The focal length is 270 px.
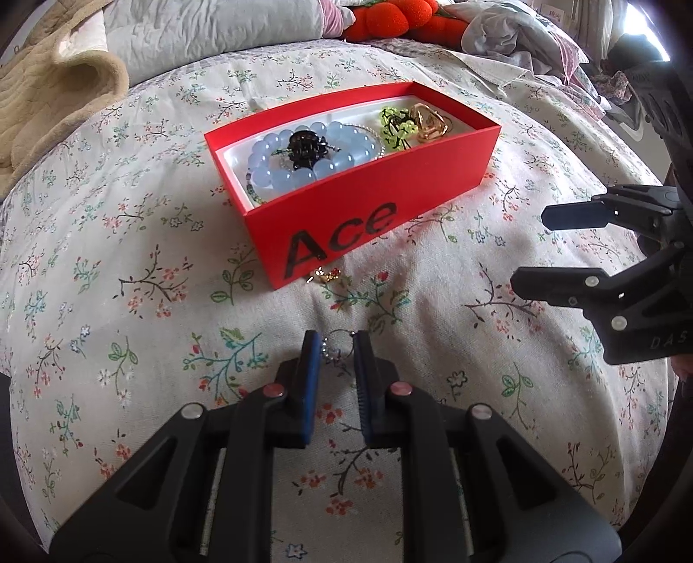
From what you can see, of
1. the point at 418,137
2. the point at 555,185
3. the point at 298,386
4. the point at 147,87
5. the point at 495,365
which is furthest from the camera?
the point at 147,87

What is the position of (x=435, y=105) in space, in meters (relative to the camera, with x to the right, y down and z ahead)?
(0.082, -0.138, 0.177)

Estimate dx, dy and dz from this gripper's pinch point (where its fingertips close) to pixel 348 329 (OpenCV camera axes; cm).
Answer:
(0.7, -0.7, 0.0)

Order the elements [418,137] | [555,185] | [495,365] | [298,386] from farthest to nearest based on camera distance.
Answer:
[555,185], [418,137], [495,365], [298,386]

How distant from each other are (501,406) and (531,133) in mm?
373

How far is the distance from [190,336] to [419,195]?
15.1cm

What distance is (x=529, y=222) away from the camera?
0.167 metres

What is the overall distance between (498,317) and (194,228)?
7.78 inches

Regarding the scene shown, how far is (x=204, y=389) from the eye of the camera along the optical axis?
109 mm

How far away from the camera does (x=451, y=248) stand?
0.148 m

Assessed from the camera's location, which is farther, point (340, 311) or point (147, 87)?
point (147, 87)

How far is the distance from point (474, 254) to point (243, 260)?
0.141 metres

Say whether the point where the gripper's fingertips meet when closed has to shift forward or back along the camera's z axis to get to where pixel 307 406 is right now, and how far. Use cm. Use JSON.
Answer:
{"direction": "back", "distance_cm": 5.9}

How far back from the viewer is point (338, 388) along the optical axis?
11.4 cm

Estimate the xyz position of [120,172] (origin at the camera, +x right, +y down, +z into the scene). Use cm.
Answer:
(-25.5, -12.0, 22.3)

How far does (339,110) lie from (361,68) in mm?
288

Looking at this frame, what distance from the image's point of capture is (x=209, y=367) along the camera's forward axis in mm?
116

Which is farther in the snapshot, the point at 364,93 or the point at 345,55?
the point at 345,55

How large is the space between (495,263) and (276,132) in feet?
0.540

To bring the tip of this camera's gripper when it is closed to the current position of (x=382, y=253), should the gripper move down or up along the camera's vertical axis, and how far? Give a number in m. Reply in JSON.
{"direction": "up", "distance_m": 0.046}

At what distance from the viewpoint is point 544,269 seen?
100 millimetres

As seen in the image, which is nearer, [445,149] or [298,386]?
[298,386]

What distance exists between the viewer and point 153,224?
6.19 inches

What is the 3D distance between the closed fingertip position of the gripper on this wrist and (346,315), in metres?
0.015

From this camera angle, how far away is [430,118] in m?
0.148

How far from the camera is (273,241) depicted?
11.1 cm

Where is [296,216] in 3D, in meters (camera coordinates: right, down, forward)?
(-0.016, -0.023, 0.107)
